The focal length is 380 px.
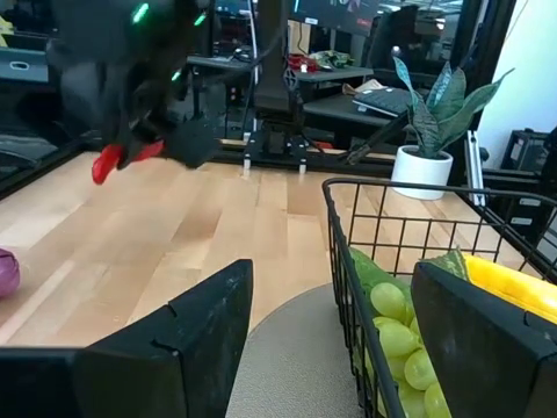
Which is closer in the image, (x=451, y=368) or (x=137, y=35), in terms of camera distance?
(x=451, y=368)

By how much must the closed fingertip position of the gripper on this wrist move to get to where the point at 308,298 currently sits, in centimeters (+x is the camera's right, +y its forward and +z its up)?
(1.8, 32.4, -8.4)

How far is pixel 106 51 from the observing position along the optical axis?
0.30 metres

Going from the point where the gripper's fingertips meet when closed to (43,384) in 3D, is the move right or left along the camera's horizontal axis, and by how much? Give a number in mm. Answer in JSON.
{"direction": "left", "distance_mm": 39}

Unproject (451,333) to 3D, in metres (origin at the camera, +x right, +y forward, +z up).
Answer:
(0.038, 0.080, -0.027)

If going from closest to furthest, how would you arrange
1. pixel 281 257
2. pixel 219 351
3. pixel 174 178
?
pixel 219 351, pixel 281 257, pixel 174 178

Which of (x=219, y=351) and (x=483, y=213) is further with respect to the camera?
(x=483, y=213)

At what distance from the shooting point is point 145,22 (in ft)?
1.01

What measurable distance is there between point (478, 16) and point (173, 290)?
75.2 centimetres

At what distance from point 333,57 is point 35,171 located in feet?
4.43

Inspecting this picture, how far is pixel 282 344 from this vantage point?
363 millimetres

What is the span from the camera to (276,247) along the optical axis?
21.09 inches

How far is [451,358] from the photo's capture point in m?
0.08

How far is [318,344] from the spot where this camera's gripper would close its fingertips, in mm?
283

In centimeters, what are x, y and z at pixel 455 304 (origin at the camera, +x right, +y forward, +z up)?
(3.8, 7.8, -2.0)

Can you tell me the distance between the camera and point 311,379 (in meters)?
0.33

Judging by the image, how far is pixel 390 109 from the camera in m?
1.23

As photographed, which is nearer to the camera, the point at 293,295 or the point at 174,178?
the point at 293,295

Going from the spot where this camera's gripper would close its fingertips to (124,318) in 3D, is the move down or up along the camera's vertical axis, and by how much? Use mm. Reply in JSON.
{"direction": "down", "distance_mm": 89}

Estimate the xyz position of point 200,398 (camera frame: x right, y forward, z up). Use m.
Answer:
(-0.014, 0.066, -0.033)

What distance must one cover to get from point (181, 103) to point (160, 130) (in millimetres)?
37

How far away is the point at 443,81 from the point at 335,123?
2.142 ft

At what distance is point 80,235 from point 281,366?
1.144 ft

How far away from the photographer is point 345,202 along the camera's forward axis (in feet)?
2.31

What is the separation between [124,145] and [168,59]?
0.09 m

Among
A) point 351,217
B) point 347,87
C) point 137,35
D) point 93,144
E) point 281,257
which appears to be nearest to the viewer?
point 137,35

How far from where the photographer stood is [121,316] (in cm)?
38.1
